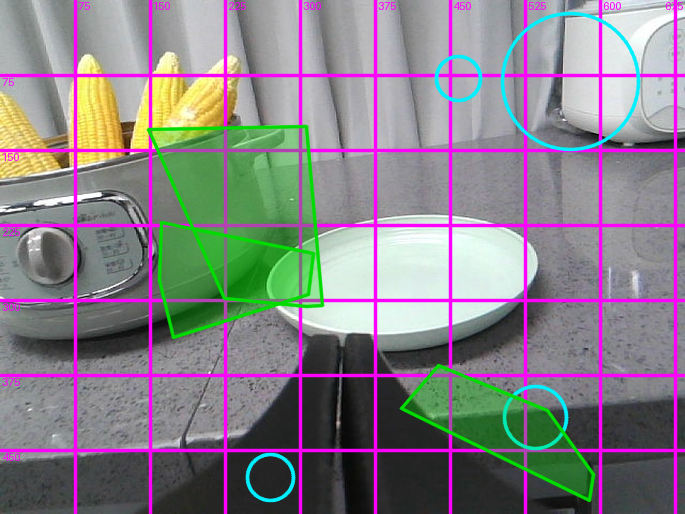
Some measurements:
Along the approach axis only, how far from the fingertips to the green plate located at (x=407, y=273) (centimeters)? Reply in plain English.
28.8 cm along the approach axis.
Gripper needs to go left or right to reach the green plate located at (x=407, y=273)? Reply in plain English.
Right, that's it.
